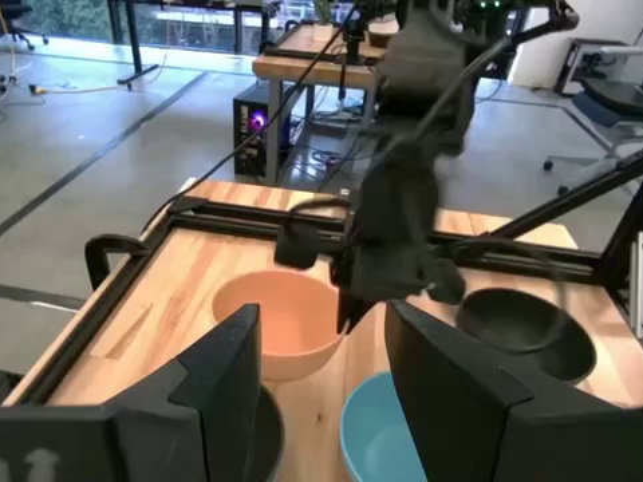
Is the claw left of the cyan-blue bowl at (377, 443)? yes
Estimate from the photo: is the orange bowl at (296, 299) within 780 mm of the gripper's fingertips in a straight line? yes
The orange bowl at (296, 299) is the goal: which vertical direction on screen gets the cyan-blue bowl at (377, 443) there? up
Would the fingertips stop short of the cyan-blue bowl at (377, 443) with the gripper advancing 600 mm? no
